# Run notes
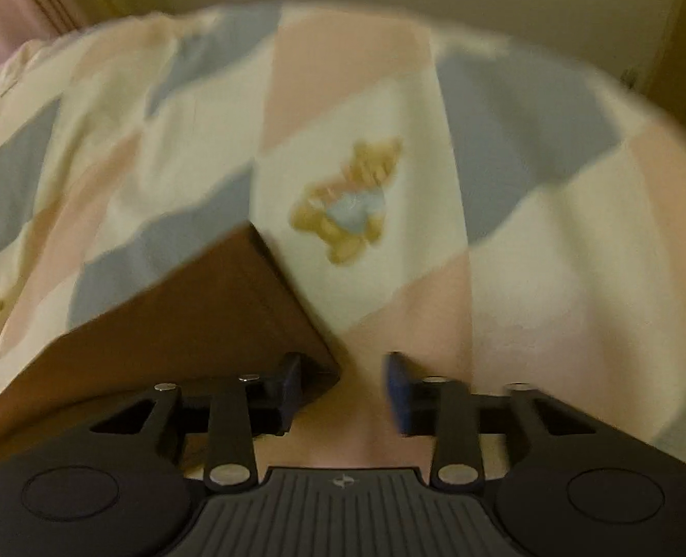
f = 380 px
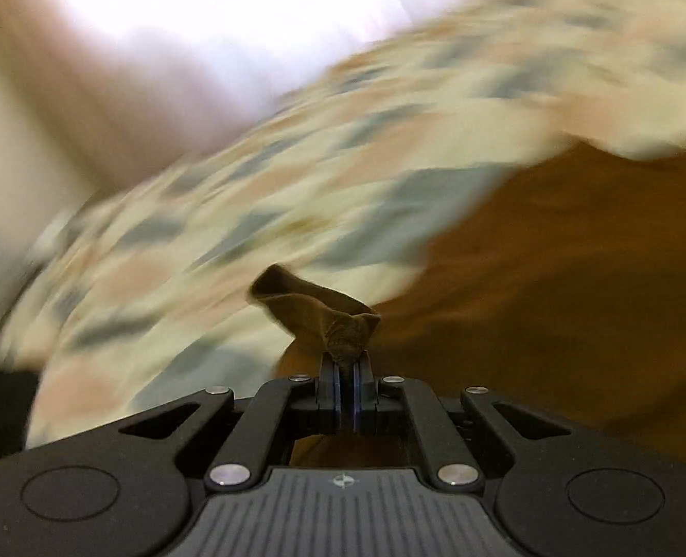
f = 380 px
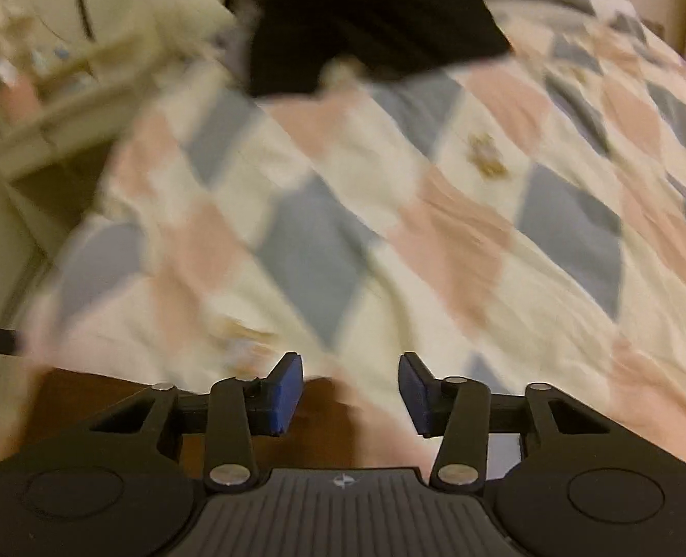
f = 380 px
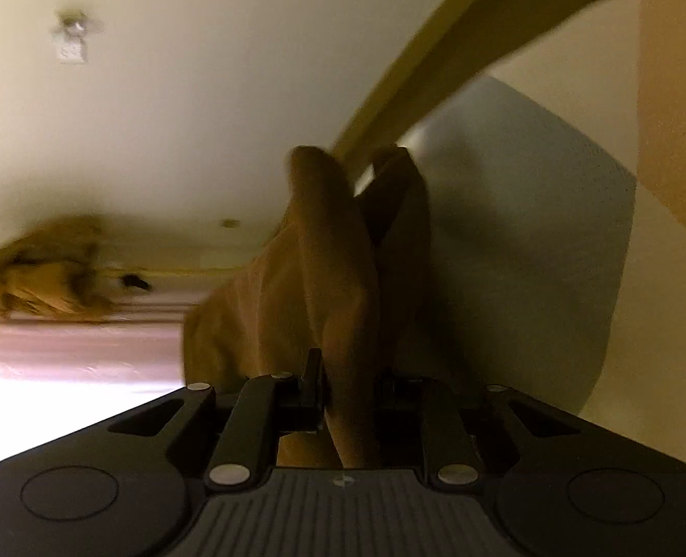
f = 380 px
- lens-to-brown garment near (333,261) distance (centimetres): 11.1
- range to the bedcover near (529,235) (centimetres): 12.7
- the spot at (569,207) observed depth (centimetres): 11.1
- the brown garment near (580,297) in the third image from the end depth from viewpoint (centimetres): 19.5
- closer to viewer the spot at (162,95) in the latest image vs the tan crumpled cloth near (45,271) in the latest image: spot at (162,95) in the latest image
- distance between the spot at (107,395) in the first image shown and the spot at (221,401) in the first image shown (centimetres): 11.6
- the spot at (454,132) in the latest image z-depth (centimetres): 15.9
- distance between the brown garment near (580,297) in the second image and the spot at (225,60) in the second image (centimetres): 166.8
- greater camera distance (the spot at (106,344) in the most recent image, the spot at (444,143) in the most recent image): spot at (106,344) in the most recent image
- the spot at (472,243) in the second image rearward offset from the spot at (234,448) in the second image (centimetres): 20.9
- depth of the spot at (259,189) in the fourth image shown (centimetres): 169.6
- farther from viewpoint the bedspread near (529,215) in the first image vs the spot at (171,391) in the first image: bedspread near (529,215) in the first image
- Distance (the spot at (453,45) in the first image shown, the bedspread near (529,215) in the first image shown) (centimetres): 14.0
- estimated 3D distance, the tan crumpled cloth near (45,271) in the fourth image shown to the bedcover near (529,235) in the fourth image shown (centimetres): 181.0
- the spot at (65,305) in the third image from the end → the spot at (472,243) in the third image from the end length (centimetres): 84.6
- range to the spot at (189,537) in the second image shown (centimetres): 4.2
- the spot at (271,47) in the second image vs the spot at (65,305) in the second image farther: spot at (271,47) in the second image
